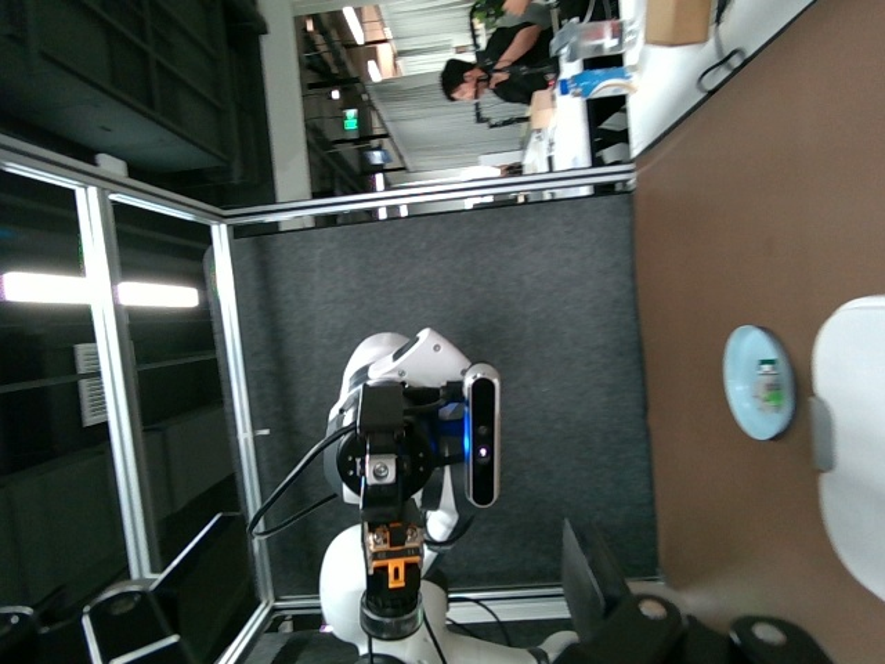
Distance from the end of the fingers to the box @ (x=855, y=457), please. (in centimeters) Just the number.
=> 43.2
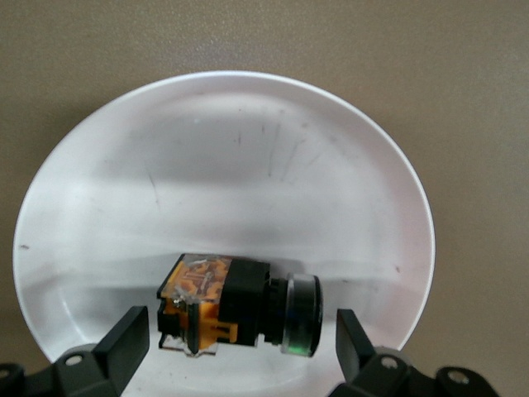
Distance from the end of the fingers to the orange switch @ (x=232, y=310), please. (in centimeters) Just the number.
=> 4.0
